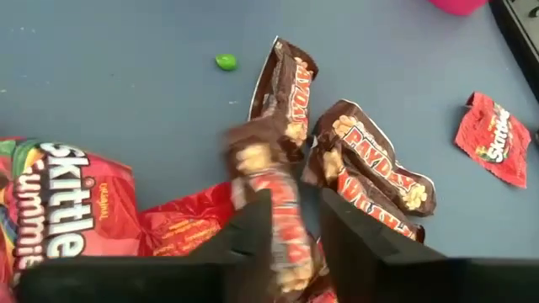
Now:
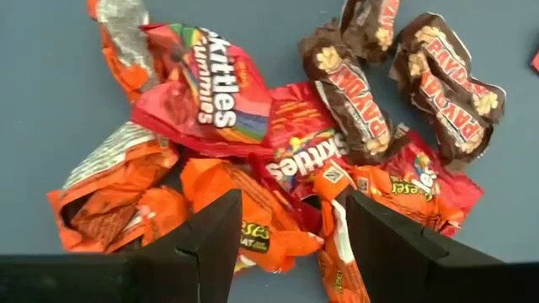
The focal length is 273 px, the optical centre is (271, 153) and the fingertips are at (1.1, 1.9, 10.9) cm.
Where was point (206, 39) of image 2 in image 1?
[44, 163]
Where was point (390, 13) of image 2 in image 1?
[301, 103]
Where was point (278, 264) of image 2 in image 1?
out of view
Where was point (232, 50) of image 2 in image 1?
[92, 168]
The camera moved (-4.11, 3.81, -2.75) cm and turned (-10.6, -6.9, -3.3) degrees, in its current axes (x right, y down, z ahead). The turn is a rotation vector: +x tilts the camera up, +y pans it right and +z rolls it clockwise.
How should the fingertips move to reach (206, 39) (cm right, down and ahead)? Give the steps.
In image 1: (44, 163)
Lens distortion: small
Corrected for the turn = (44, 163) rotated by (10.6, 6.9, 3.3) degrees = (93, 102)
Parallax in x = 93 − 206 = -113 px
Pixels from centre = 93 − 271 = -178 px
Depth = (focal length × move right − pixels from centre × move ahead) ÷ parallax = (273 × (-4.11) − (-178) × (-2.75)) ÷ (-113) = (-1122.03 − 489.5) ÷ (-113) = -1611.53 ÷ (-113) = 14.3 cm
Right of the camera = (x − centre x) × depth ÷ focal length = (206 − 271) × 14.3 ÷ 273 = -3.4 cm
Down from the camera = (y − centre y) × depth ÷ focal length = (39 − 153) × 14.3 ÷ 273 = -6.0 cm
Offset = (right, down, depth) − fingertips = (-3.4, -6.0, 14.3) − (1.1, 1.9, 10.9) = (-4.5, -7.9, 3.4) cm
Between the fingers? no
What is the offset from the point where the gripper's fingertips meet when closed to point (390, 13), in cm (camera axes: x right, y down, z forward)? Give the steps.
In image 1: (301, 103)
Lens distortion: small
Corrected for the turn = (301, 103) rotated by (10.6, 6.9, 3.3) degrees = (342, 50)
Parallax in x = 342 − 390 = -48 px
Pixels from centre = 342 − 271 = 71 px
Depth = (focal length × move right − pixels from centre × move ahead) ÷ parallax = (273 × (-4.11) − 71 × (-2.75)) ÷ (-48) = (-1122.03 − (-195.25)) ÷ (-48) = -926.78 ÷ (-48) = 19.3 cm
Right of the camera = (x − centre x) × depth ÷ focal length = (390 − 271) × 19.3 ÷ 273 = 8.4 cm
Down from the camera = (y − centre y) × depth ÷ focal length = (13 − 153) × 19.3 ÷ 273 = -9.9 cm
Offset = (right, down, depth) − fingertips = (8.4, -9.9, 19.3) − (1.1, 1.9, 10.9) = (7.3, -11.8, 8.4) cm
Between the fingers? no
